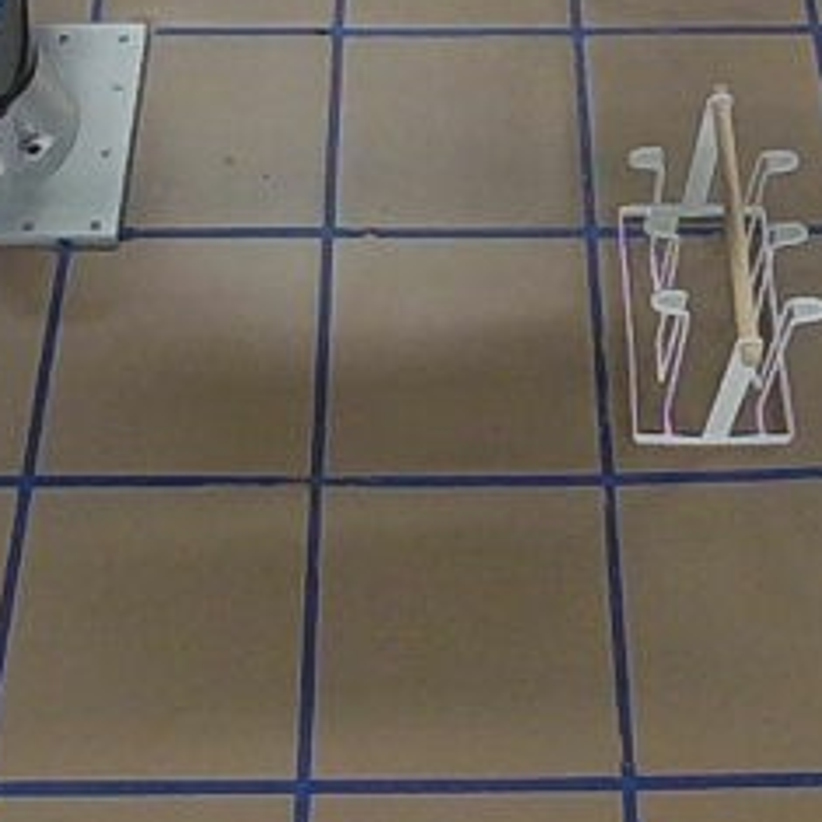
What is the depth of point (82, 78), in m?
1.244
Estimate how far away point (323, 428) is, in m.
1.088
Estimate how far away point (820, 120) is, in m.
1.240
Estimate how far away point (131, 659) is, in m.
0.994
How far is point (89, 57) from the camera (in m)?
1.270
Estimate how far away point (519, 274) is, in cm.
115.8
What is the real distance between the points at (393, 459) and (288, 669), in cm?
19.0
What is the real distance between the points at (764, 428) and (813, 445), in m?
0.042
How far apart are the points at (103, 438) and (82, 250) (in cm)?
18.9
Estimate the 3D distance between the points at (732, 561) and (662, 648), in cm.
9.1
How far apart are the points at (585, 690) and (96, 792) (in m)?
0.368
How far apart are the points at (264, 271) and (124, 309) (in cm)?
12.8
